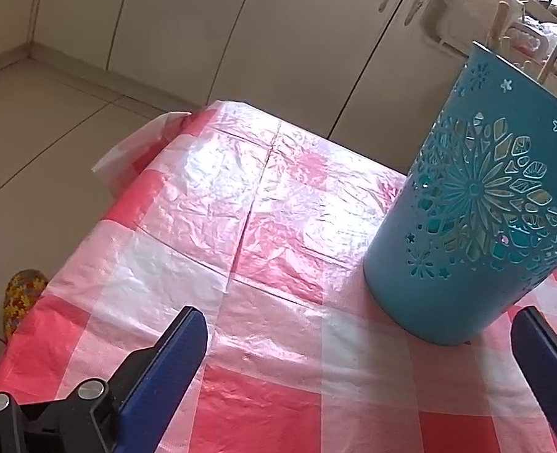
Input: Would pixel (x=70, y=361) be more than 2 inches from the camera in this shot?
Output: Yes.
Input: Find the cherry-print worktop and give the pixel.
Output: The camera can't see the cherry-print worktop from here.
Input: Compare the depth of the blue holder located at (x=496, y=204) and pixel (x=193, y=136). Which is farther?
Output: Pixel (x=193, y=136).
